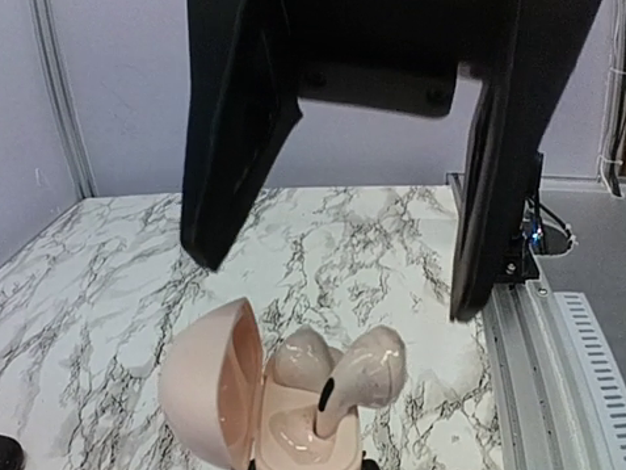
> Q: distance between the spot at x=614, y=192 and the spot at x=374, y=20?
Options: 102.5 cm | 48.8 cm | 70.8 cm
70.8 cm
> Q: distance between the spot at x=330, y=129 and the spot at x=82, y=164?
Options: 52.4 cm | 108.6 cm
52.4 cm
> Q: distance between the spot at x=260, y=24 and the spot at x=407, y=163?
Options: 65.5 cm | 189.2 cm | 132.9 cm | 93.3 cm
65.5 cm
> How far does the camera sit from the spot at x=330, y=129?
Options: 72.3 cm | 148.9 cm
72.3 cm
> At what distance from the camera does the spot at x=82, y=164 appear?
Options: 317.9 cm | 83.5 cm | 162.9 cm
83.5 cm
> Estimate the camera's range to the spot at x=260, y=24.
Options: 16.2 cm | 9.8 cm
9.8 cm
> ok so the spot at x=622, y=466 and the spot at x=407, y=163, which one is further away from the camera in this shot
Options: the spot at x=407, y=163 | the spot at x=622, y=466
the spot at x=407, y=163
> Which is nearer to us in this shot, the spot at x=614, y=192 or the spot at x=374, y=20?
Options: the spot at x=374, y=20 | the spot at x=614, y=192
the spot at x=374, y=20
